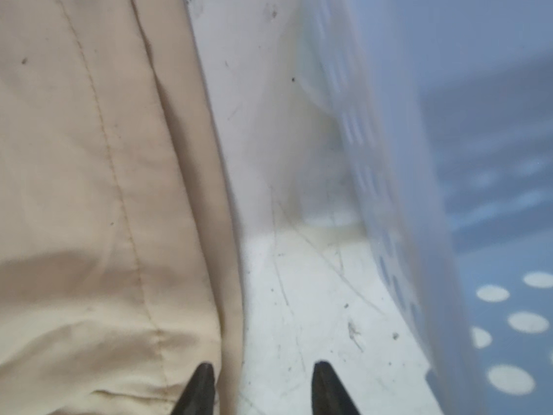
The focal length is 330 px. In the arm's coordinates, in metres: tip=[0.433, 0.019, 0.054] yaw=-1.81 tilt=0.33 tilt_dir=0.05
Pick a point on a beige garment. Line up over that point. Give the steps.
Beige garment: at (12, 321)
Spot straight below the gripper: (269, 307)
Gap right in the picture: about -0.095 m
Gap up in the picture: about 0.001 m
Picture right, in the arm's axes = (cos(yaw), sin(yaw)) = (cos(-1.81), sin(-1.81)) = (-0.237, -0.972)
Picture up, in the arm's axes = (-sin(yaw), cos(yaw)) = (0.972, -0.237)
Move = gap right * picture right + gap up * picture up = -0.095 * (-0.237, -0.972) + 0.001 * (0.972, -0.237) = (0.023, 0.092) m
Goal = tip + move = (0.433, 0.019) + (0.023, 0.092) = (0.456, 0.111) m
Distance to move = sqrt(0.023^2 + 0.092^2) = 0.095 m
Lined up to begin with (within 0.02 m)? 0.095 >= 0.02, so no
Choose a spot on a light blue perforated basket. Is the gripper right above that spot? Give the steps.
Light blue perforated basket: at (528, 15)
Spot straight below the gripper: (269, 307)
Gap right in the picture: about 0.088 m
Gap up in the picture: about 0.103 m
Picture right, in the arm's axes = (cos(yaw), sin(yaw)) = (cos(-1.81), sin(-1.81)) = (-0.237, -0.972)
Picture up, in the arm's axes = (-sin(yaw), cos(yaw)) = (0.972, -0.237)
Move = gap right * picture right + gap up * picture up = 0.088 * (-0.237, -0.972) + 0.103 * (0.972, -0.237) = (0.079, -0.110) m
Goal = tip + move = (0.433, 0.019) + (0.079, -0.110) = (0.512, -0.091) m
Distance to move = sqrt(0.079^2 + (-0.110)^2) = 0.135 m
Lined up (within 0.02 m)? 0.135 >= 0.02, so no
